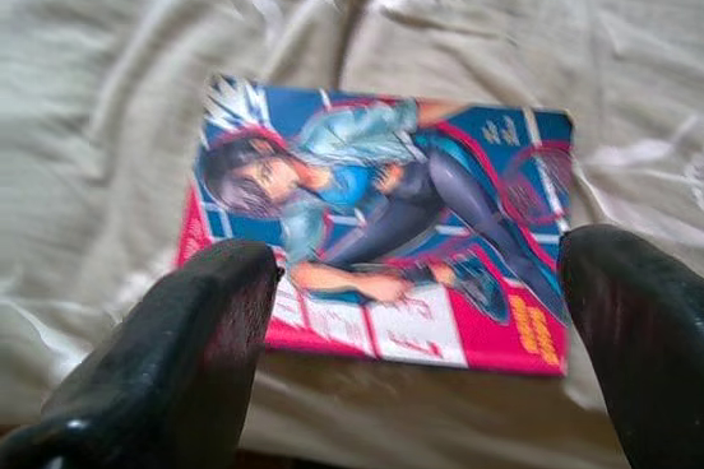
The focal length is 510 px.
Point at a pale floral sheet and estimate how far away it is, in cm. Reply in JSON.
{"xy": [672, 42], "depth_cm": 27.9}
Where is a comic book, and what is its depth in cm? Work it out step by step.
Location: (410, 214)
Edge pixels: (367, 357), (394, 97)
Apparent size = sqrt((394 - 367)^2 + (357 - 97)^2) = 261 px
Real size ≈ 13.4 cm
Distance from the camera = focal length * real size / apparent size = 510 * 13.4 / 261 = 26.2 cm
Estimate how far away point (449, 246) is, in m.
0.253
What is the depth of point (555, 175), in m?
0.258
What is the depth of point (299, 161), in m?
0.265
